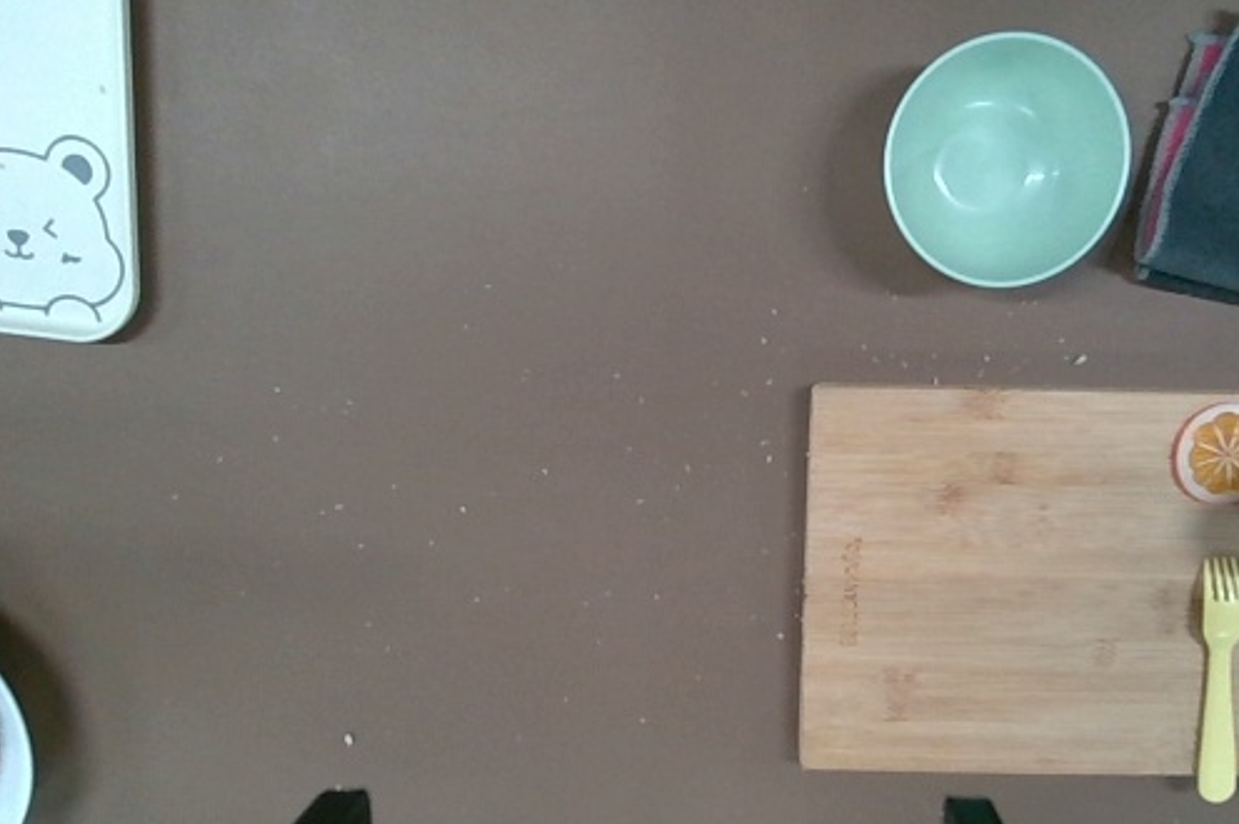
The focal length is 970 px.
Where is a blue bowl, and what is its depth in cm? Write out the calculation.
Pixel: (1010, 133)
Edges: (1007, 33), (1007, 285)
Size in the image = 285 - 33 = 252 px
Actual size ≈ 11.9 cm
Depth = focal length * actual size / size in the image = 970 * 11.9 / 252 = 45.8 cm
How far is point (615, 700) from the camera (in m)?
0.60
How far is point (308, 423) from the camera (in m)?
0.56
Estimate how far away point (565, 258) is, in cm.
53.5
